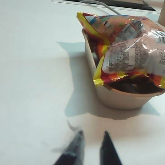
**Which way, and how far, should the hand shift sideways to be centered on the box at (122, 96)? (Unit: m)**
Best guess: 0.02 metres right.

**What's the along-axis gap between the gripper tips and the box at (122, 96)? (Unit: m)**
About 0.15 metres, forward only.

